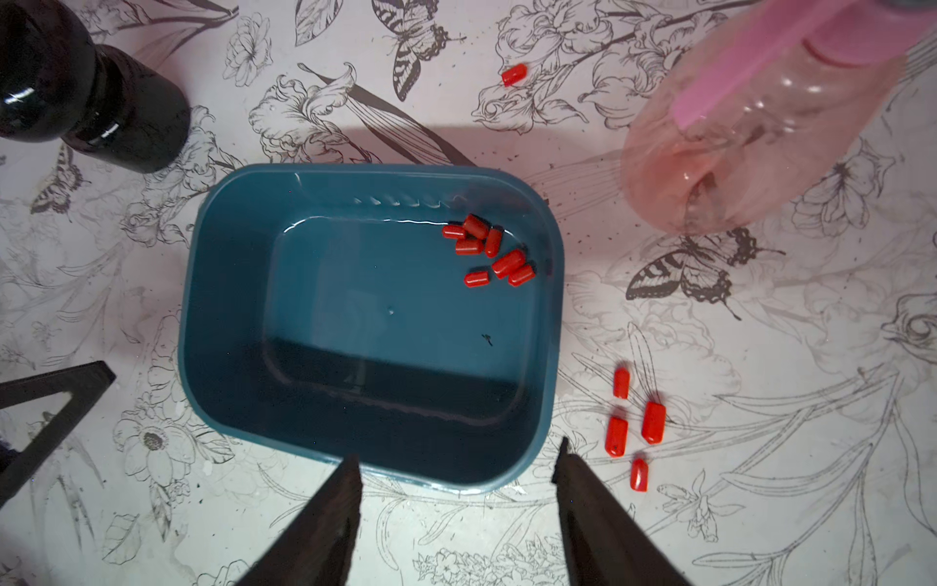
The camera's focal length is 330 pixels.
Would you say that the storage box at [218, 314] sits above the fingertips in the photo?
Yes.
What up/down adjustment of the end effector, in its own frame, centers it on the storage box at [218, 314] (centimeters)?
Down by 3.9 cm.
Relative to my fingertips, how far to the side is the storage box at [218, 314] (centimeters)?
Left by 18.2 cm.
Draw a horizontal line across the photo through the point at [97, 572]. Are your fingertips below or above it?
Above.
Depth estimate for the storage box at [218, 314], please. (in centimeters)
24.5 cm.
